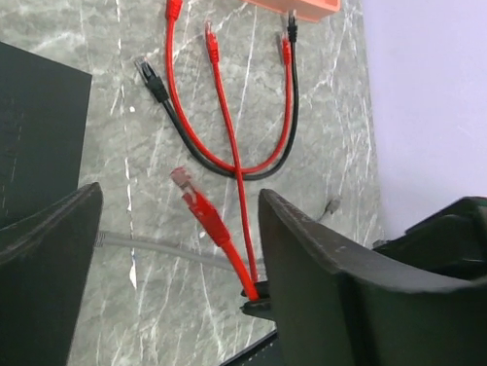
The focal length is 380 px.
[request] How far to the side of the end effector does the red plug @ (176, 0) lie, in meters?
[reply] left 0.014 meters
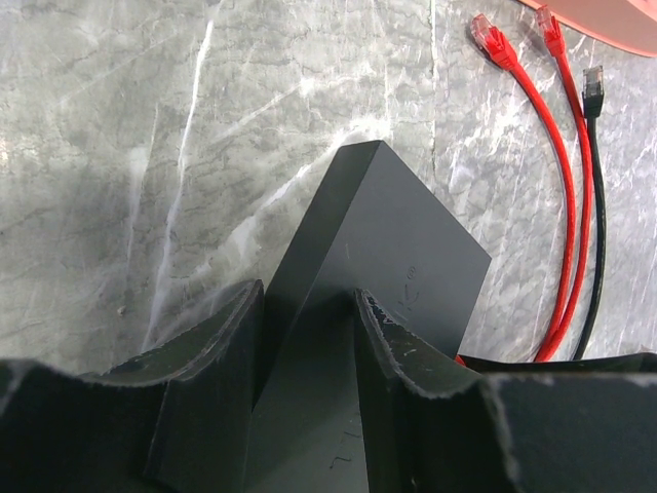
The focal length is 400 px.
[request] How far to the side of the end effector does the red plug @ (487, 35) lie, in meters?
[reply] right 0.095 meters
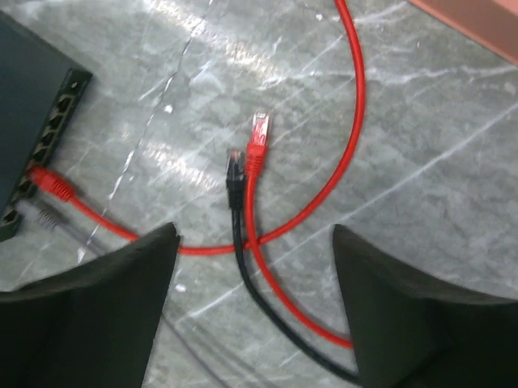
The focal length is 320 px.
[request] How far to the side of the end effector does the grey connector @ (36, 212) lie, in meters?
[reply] left 0.171 meters
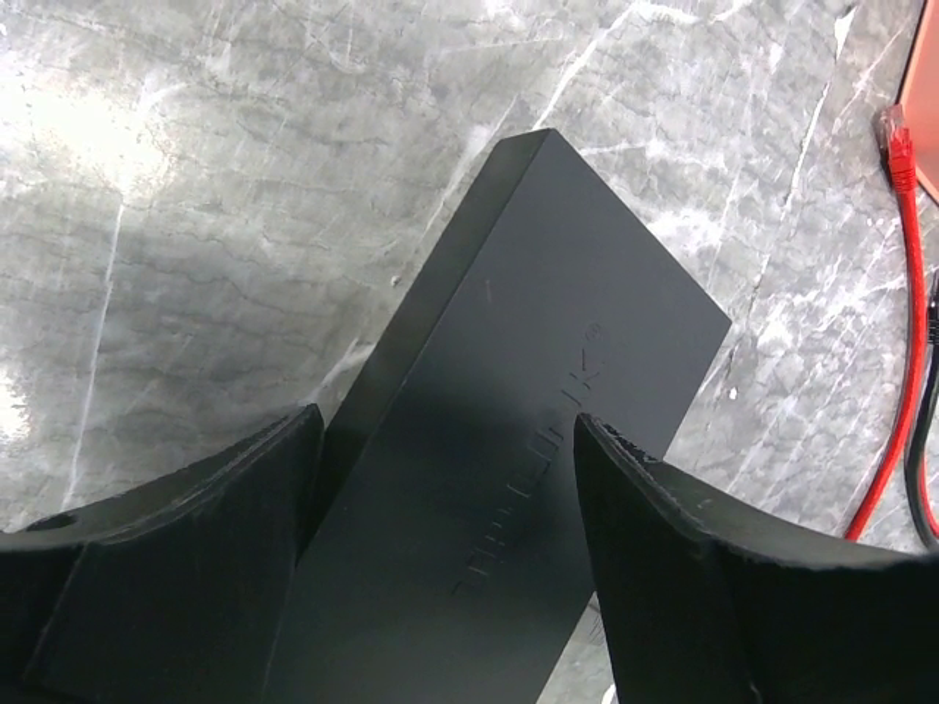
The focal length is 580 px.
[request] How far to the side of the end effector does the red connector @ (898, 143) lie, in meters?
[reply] right 0.208 meters
